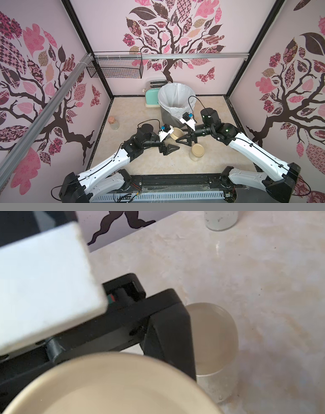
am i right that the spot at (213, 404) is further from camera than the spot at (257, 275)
nope
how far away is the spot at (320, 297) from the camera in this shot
46.9 cm
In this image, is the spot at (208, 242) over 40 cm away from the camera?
yep
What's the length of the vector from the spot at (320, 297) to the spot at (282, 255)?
10.2 cm
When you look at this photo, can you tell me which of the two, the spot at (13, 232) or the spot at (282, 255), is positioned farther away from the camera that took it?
the spot at (282, 255)
